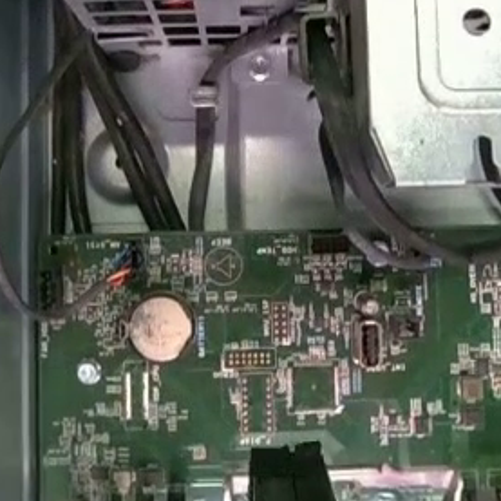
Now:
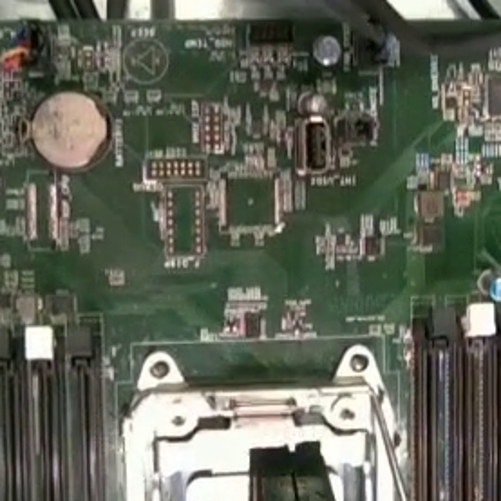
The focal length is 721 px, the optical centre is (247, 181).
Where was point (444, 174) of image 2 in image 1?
[482, 361]
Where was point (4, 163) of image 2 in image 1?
[104, 354]
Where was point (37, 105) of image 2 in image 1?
[133, 307]
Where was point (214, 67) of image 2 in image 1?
[281, 271]
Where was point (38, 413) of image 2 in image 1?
out of view
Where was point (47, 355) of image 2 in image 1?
out of view
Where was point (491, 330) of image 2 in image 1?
out of view
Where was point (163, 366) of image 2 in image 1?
out of view
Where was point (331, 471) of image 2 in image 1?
out of view
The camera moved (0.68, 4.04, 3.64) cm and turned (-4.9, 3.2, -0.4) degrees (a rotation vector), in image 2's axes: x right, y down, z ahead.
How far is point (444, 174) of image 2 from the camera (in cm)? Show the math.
Same point in image 1: (482, 361)
Lens distortion: small
Without the rotation = (482, 361) rotated by (4.9, -3.2, 0.4) degrees = (434, 296)
Disparity in y = 296 - 174 = 122 px
Pixels from centre = 296 - 181 = 115 px
Depth = (focal length × move down - pixels from centre × move ahead) / disparity = (721 × 4.04 - 115 × 3.64) / 122 = (2912.84 - 418.6) / 122 = 2494.24 / 122 = 20.4 cm
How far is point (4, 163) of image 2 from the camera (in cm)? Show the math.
Same point in image 1: (104, 354)
Lens distortion: small
Without the rotation = (104, 354) rotated by (4.9, -3.2, 0.4) degrees = (63, 291)
Disparity in y = 291 - 163 = 128 px
Pixels from centre = 291 - 181 = 110 px
Depth = (focal length × move down - pixels from centre × move ahead) / disparity = (721 × 4.04 - 110 × 3.64) / 128 = (2912.84 - 400.4) / 128 = 2512.44 / 128 = 19.6 cm
